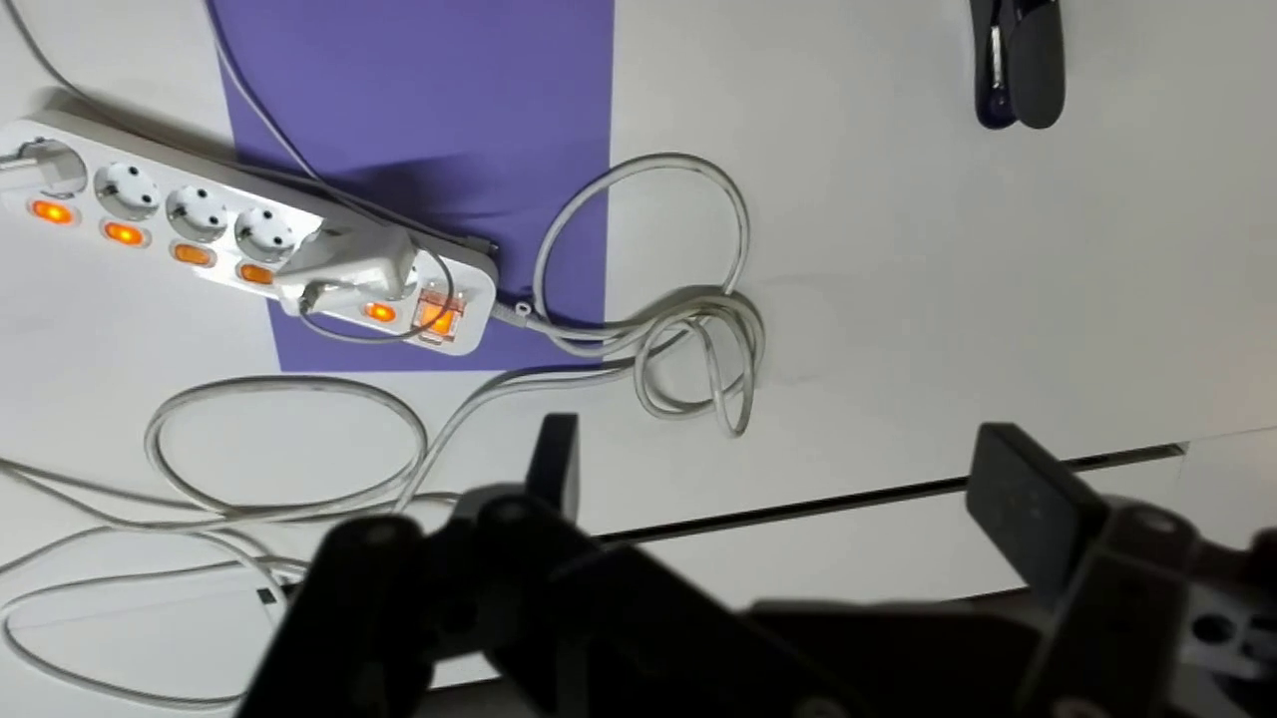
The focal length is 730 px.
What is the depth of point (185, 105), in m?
0.492
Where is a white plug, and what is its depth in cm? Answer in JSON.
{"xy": [347, 267], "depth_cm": 43.8}
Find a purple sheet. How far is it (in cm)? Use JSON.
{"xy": [436, 98], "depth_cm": 50.7}
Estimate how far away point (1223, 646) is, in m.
0.114
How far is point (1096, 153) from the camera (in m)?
0.593
